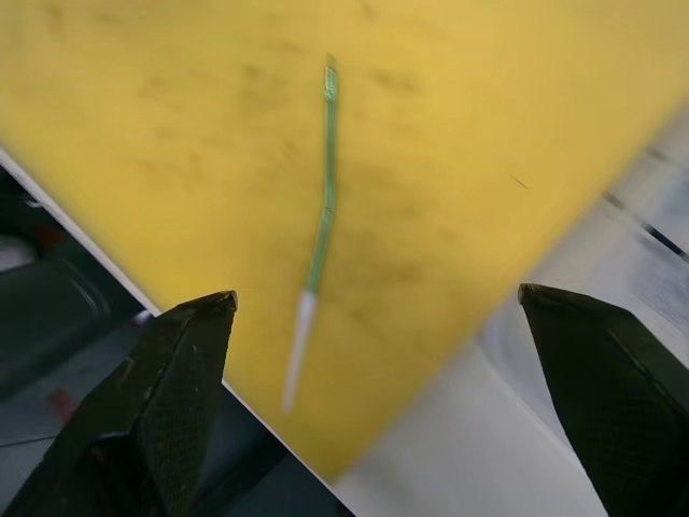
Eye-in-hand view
> What distance is pixel x=548, y=250 from the camera at? (in mm) Digits only.
190
> What's the depth to pixel x=398, y=225? (in mm) Digits only.
180
> How far off is pixel x=398, y=225 from pixel x=374, y=423? (in mm) Digits only.
82
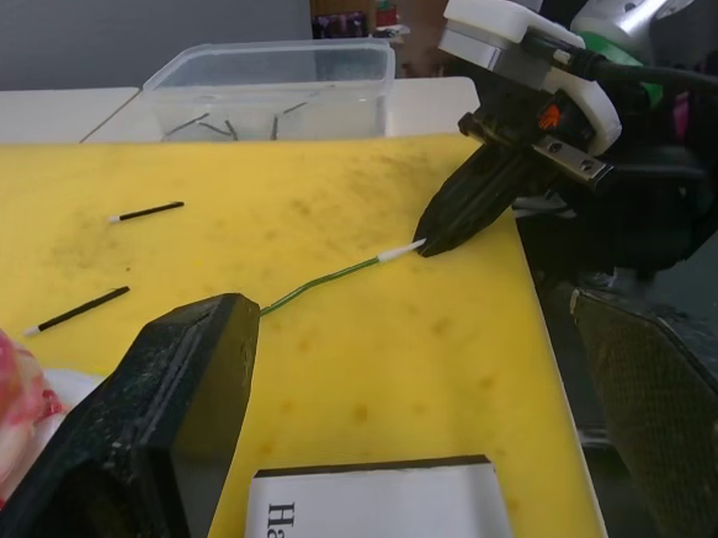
> What distance is pixel x=560, y=477 from the camera at? (in mm) Digits only.
173
> What's the depth to pixel x=485, y=374? (in mm) Digits only.
210
> How far off is pixel x=269, y=425 from pixel x=378, y=171? (in mm) Digits only.
212
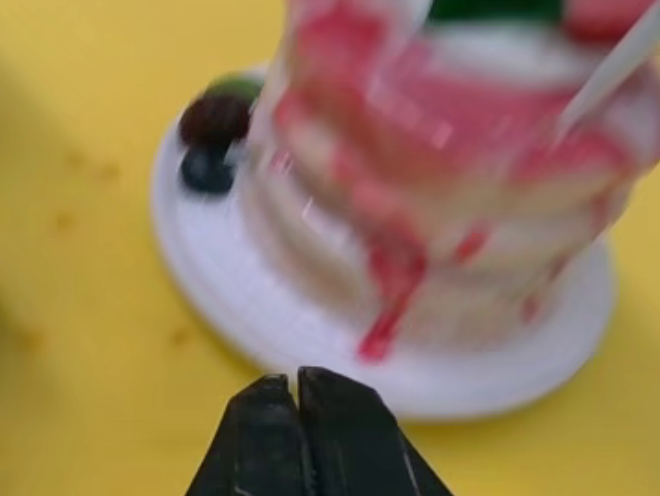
> What distance is pixel x=509, y=265 from the camera at? (in mm) Digits only.
157
> What's the depth to pixel x=97, y=278? (in mm) Digits only.
171
> How far off is pixel x=531, y=32 from pixel x=583, y=111? (in mm) Digits only.
17
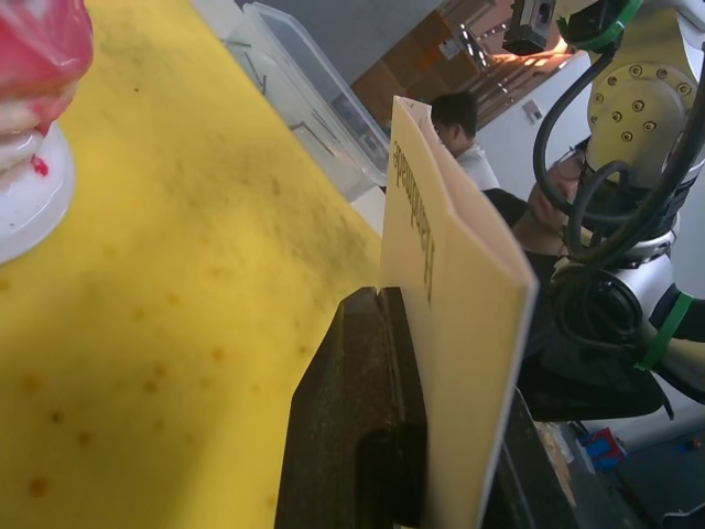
> What distance is pixel x=203, y=335 from the camera at? (in mm) Digits only.
190
> What's the depth to pixel x=356, y=174? (in mm) Digits only.
434
> How far off is pixel x=356, y=174 from pixel x=20, y=402? (in mm) Digits only.
350
